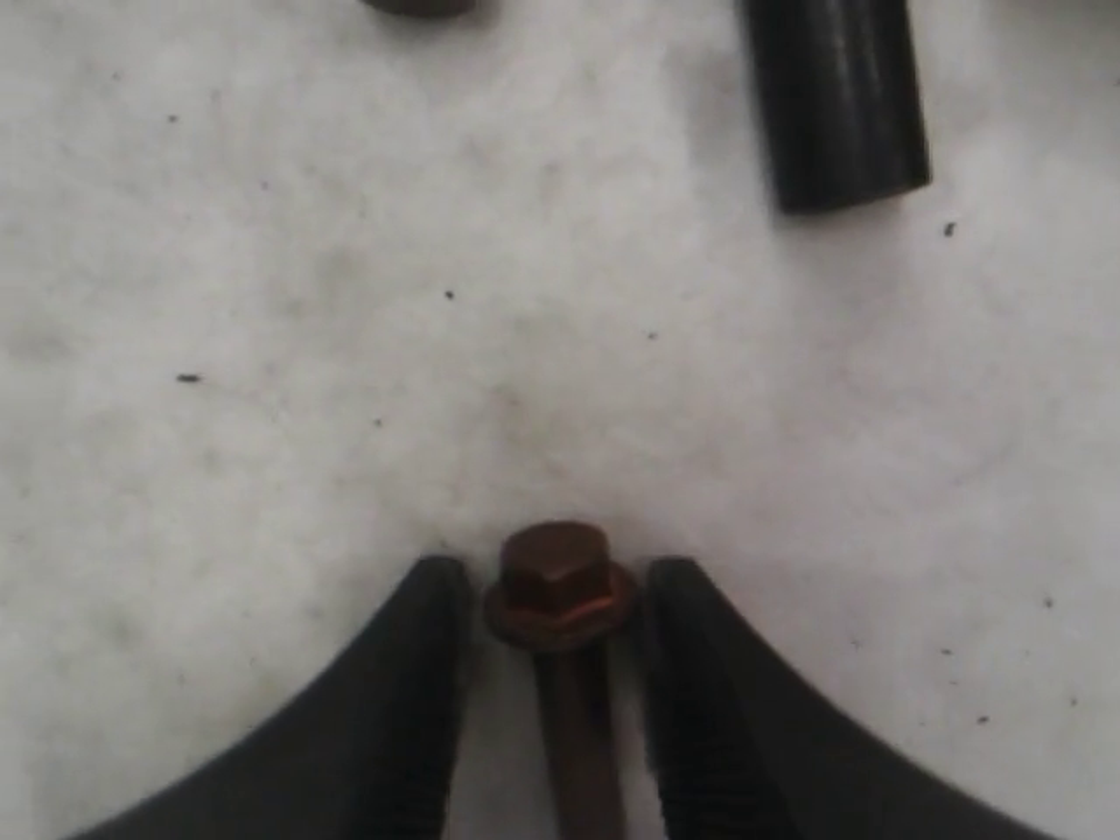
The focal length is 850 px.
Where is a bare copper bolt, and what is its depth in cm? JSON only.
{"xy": [562, 595], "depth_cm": 10.4}
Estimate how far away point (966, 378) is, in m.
0.118
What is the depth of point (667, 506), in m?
0.118
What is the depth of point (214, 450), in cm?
11.3
